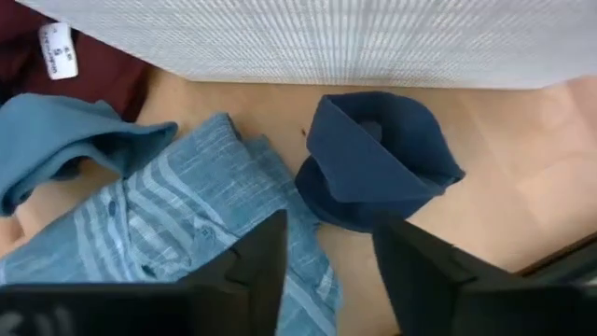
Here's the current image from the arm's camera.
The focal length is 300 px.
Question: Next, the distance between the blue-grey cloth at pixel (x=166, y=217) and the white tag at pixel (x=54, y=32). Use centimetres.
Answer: 21.5 centimetres.

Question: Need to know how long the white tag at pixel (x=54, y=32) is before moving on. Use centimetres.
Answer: 5.0 centimetres.

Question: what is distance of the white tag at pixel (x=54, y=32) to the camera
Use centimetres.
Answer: 28.0 centimetres.

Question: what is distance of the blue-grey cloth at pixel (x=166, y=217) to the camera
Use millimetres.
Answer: 232 millimetres.

